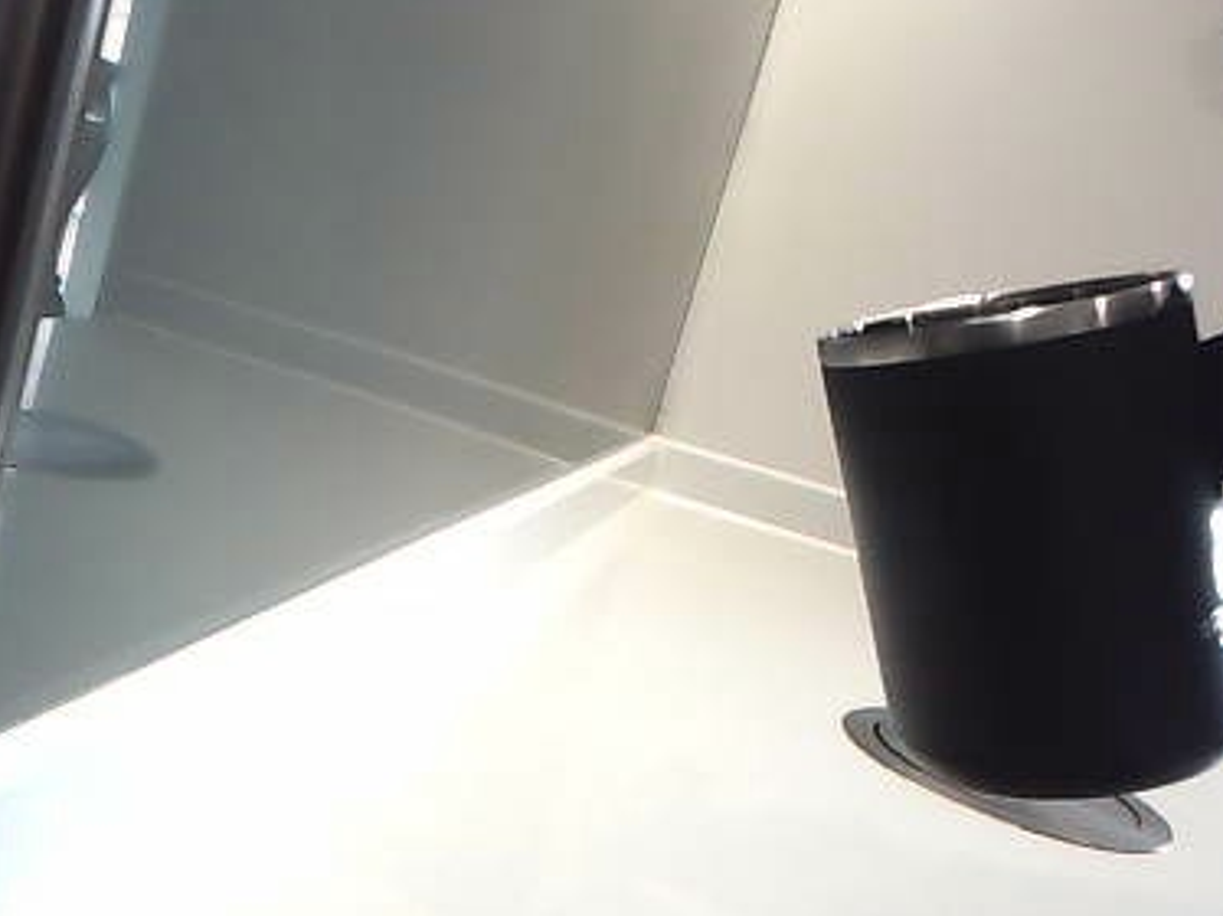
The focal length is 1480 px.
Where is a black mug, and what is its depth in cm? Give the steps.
Position in the image: (1025, 436)
Endpoints: (999, 294), (1096, 792)
Size in pixels = sqrt((1096 - 999)**2 + (792 - 294)**2) = 507 px
Actual size ~ 11.7 cm
Depth = focal length * actual size / size in pixels = 1480 * 11.7 / 507 = 34.2 cm
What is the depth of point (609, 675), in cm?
81.0
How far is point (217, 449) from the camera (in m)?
0.53
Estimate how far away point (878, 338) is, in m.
0.36
